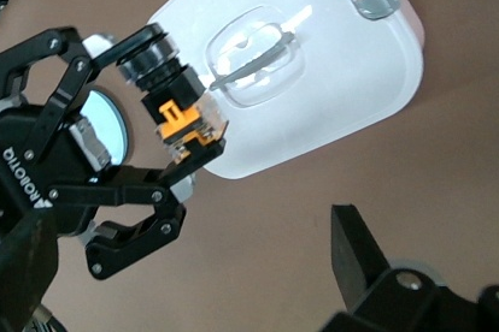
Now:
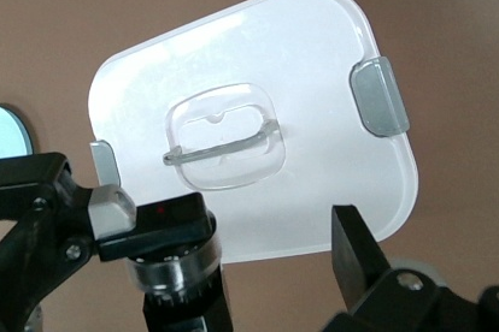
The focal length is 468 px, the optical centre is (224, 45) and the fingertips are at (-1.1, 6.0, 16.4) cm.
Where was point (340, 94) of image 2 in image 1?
out of view
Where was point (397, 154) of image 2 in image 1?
[394, 32]
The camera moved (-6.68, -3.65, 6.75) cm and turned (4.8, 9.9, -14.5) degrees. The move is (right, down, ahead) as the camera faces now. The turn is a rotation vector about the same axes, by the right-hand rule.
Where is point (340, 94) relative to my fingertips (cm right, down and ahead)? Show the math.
In image 1: out of view, so can't triangulate
Estimated depth ≈ 40.5 cm
Right of the camera = (x - centre x) · depth / focal length = (340 - 224) · 40.5 / 468 = 10.0 cm
Down from the camera = (y - centre y) · depth / focal length = (94 - 45) · 40.5 / 468 = 4.2 cm
From the fingertips = (right, down, depth) - fingertips = (10.0, 4.2, 40.5) - (-1.1, 6.0, 16.4) = (11.1, -1.8, 24.1) cm
Would the fingertips close on that exact spot? no
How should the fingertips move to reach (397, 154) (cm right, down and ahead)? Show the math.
In image 1: (394, 32)
Lens distortion: small
Corrected for the turn = (394, 32) rotated by (-4.8, -9.9, 14.5) degrees = (302, 102)
Disparity in x = 302 - 397 = -95 px
Pixels from centre = 302 - 224 = 78 px
Depth = (focal length · move right - pixels from centre · move ahead) / disparity = (468 · (-6.68) - 78 · 6.75) / (-95) = (-3126.24 - 526.5) / (-95) = -3652.74 / (-95) = 38.4 cm
Right of the camera = (x - centre x) · depth / focal length = (397 - 224) · 38.4 / 468 = 14.2 cm
Down from the camera = (y - centre y) · depth / focal length = (154 - 45) · 38.4 / 468 = 8.9 cm
From the fingertips = (right, down, depth) - fingertips = (14.2, 8.9, 38.4) - (-1.1, 6.0, 16.4) = (15.3, 2.9, 22.0) cm
Would the fingertips close on that exact spot? no
